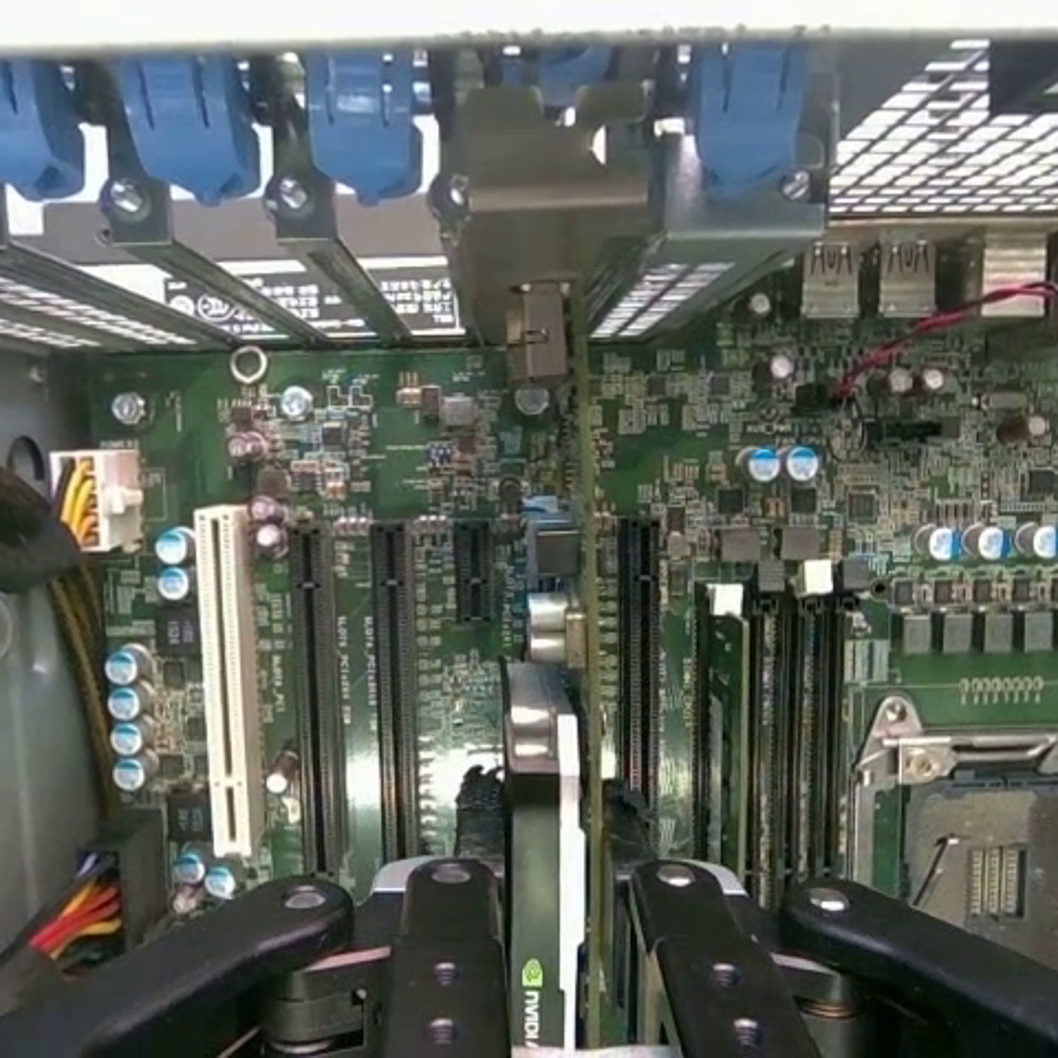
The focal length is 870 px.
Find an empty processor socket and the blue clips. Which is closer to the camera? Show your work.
Empty processor socket: at (1001, 816), depth ≈ 22.6 cm
Blue clips: at (364, 100), depth ≈ 9.0 cm
Compare the depths: 9.0 < 22.6
Closer: blue clips
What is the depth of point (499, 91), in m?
0.100
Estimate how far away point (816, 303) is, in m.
0.199
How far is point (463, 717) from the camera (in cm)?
22.3
